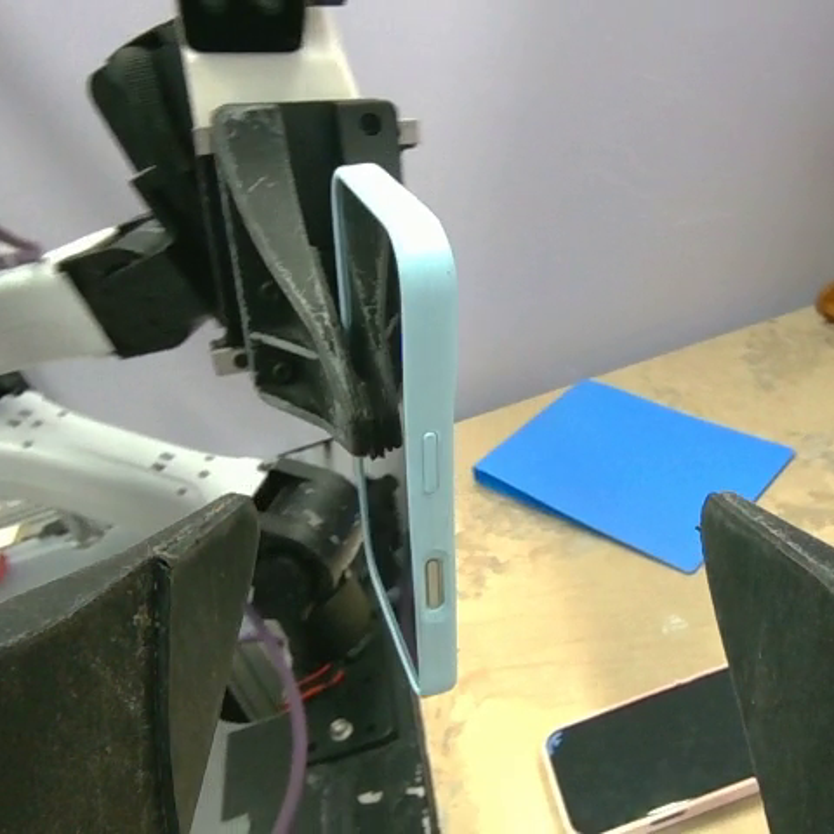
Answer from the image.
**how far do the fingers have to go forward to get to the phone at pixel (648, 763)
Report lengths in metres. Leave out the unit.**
0.034

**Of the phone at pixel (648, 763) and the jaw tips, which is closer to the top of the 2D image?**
the jaw tips

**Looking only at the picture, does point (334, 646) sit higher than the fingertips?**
no

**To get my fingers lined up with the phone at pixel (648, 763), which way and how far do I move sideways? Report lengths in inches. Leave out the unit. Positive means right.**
3.6

